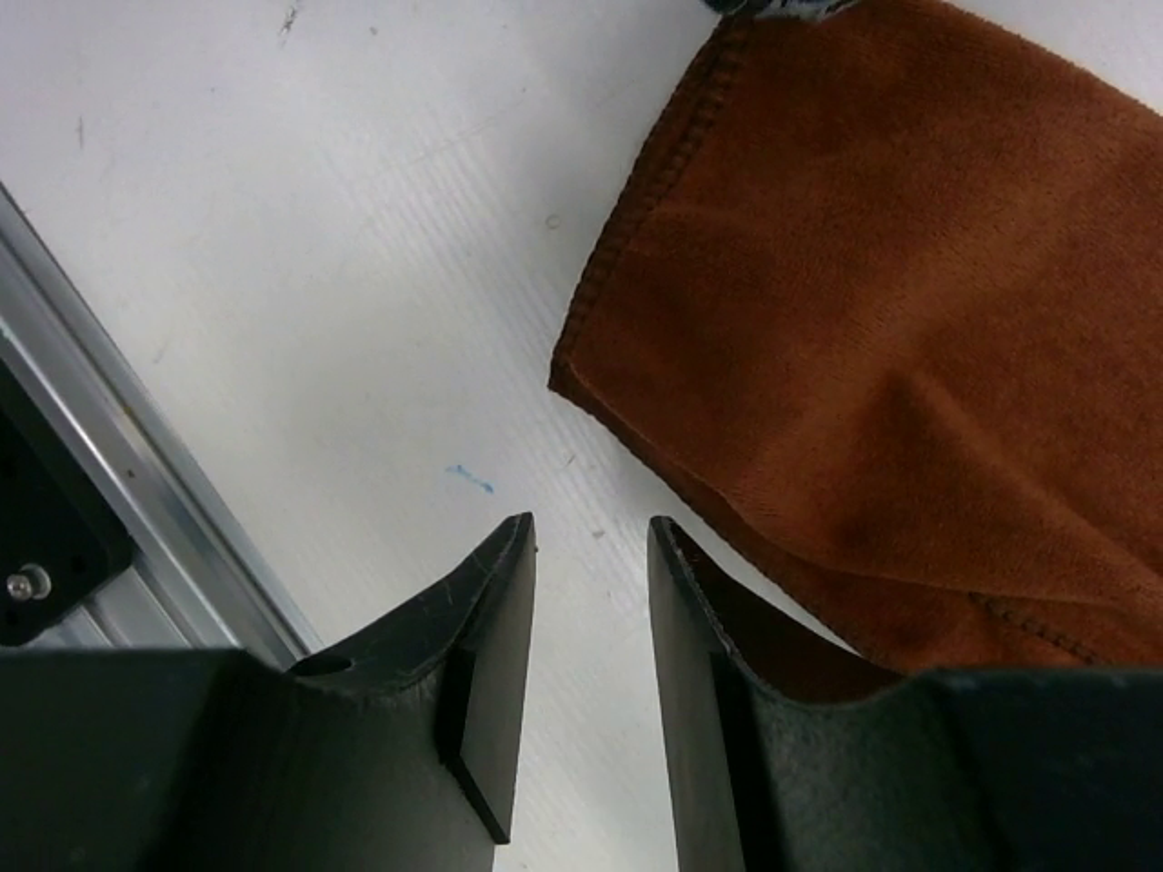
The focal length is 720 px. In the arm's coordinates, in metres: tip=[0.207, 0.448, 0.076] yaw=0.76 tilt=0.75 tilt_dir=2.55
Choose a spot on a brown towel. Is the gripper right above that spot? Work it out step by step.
Brown towel: at (865, 317)
Where the gripper would land: (634, 476)
Gap right in the picture ≈ 0.060 m
Gap up in the picture ≈ 0.046 m
Picture right, in the arm's axes = (cos(yaw), sin(yaw)) = (cos(0.76), sin(0.76)) = (0.725, 0.689)
Picture up, in the arm's axes = (-sin(yaw), cos(yaw)) = (-0.689, 0.725)
Move = gap right × picture right + gap up × picture up = 0.060 × (0.725, 0.689) + 0.046 × (-0.689, 0.725) = (0.012, 0.075) m
New position = tip + move = (0.207, 0.448) + (0.012, 0.075) = (0.219, 0.523) m
Distance to move = √(0.012² + 0.075²) = 0.076 m
Lined up (within 0.02 m)? 0.076 ≥ 0.02, so no
